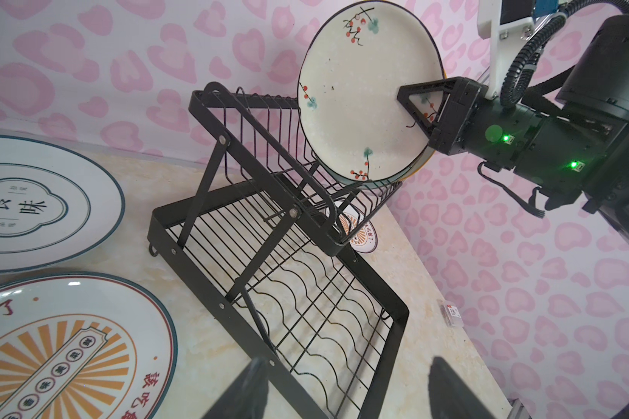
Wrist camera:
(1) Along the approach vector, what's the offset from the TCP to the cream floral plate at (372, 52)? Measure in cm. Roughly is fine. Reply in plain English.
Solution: Counting only the direction the gripper points, the cream floral plate at (372, 52) is ahead of the jaw tips by 31 cm.
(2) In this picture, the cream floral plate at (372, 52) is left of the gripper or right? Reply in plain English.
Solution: To bring the tool in line with the cream floral plate at (372, 52), nudge it right.
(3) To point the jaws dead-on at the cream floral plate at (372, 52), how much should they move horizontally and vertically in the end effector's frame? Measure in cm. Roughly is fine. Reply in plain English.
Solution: The sideways and vertical offset from the gripper's axis to the cream floral plate at (372, 52) is 4 cm right and 13 cm up.
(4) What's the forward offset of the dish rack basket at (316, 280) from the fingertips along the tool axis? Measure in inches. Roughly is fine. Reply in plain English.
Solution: The axial distance from the jaws to the dish rack basket at (316, 280) is 14 in.
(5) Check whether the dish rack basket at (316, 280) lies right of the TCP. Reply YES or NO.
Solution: NO
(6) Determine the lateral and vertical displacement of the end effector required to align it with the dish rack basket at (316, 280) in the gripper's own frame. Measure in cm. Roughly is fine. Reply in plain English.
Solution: In the gripper frame, pointing the fingers straight at the dish rack basket at (316, 280) calls for a shift of 5 cm left and 23 cm down.
